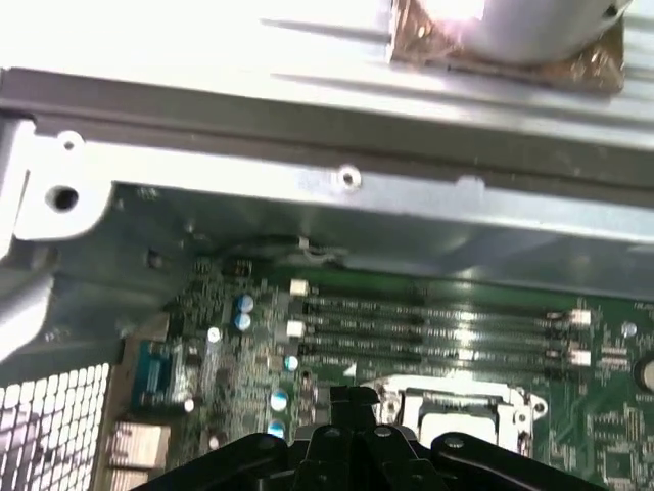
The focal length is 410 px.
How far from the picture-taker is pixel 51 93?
74mm

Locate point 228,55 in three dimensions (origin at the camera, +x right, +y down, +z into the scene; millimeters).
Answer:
(-63, -127, 263)

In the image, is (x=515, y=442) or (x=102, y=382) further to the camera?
(x=515, y=442)

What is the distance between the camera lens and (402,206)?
74 millimetres

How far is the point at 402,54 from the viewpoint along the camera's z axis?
0.265 m

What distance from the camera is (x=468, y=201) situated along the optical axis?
75mm

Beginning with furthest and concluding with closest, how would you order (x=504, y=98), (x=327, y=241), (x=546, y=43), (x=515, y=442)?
(x=504, y=98), (x=546, y=43), (x=515, y=442), (x=327, y=241)

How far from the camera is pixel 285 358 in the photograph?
21.1cm

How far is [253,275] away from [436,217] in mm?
157

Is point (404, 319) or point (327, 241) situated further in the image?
point (404, 319)

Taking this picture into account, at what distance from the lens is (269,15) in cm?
26.9

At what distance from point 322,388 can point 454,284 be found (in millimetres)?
90

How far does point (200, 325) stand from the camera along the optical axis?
0.212m

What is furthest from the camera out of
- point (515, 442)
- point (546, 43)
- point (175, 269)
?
point (546, 43)

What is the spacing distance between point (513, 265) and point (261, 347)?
0.129m

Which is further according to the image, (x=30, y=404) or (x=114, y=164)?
(x=30, y=404)

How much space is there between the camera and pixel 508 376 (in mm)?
217

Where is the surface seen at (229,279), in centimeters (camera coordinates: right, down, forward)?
(-5.1, 1.6, 21.7)

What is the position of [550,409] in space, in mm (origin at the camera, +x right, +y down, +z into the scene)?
(122, 86, 217)

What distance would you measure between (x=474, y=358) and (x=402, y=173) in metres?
0.173

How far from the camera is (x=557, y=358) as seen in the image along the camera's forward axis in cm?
21.6

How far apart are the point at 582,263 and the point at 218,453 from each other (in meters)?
0.143

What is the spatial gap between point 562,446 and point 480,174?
20.7 cm
